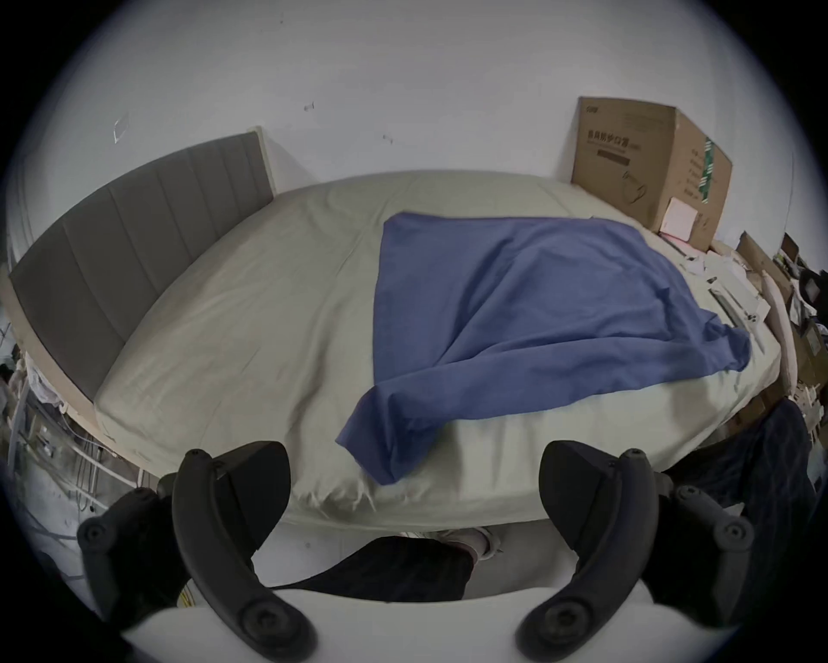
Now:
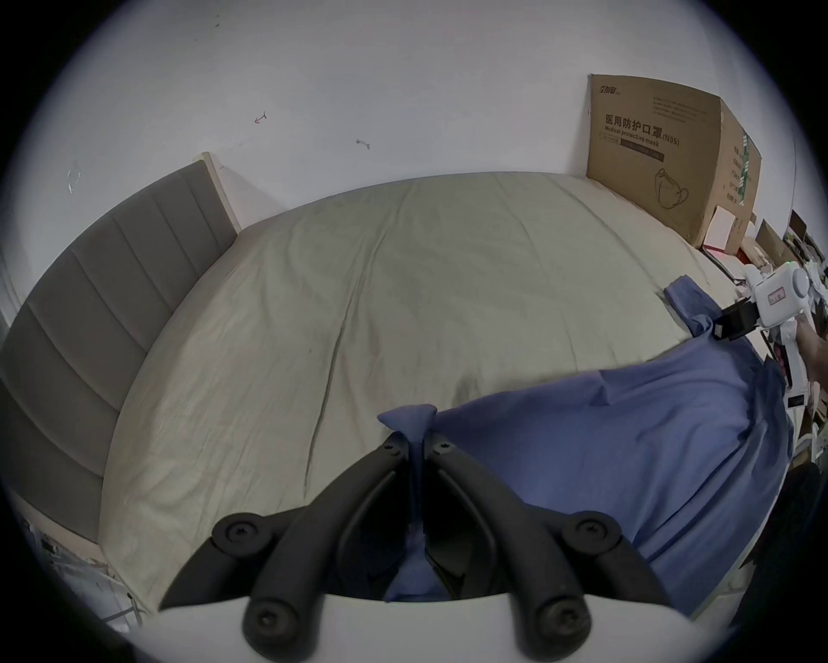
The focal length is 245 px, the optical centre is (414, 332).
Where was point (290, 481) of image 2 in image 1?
[330, 277]
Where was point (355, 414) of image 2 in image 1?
[376, 251]
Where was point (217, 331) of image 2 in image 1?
[271, 236]
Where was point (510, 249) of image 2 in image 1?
[483, 205]
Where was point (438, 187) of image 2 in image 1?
[443, 176]
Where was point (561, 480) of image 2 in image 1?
[494, 274]
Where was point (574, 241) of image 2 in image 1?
[532, 206]
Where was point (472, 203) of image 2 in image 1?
[465, 185]
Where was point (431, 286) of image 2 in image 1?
[428, 214]
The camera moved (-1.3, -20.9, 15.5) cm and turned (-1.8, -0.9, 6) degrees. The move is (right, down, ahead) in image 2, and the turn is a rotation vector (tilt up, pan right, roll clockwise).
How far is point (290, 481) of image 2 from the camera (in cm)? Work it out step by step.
In image 1: (330, 277)
Lens distortion: too large to triangulate
Estimated depth ≈ 17.4 cm
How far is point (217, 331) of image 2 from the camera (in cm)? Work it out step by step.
In image 1: (271, 236)
Lens distortion: too large to triangulate
Estimated depth ≈ 33.8 cm
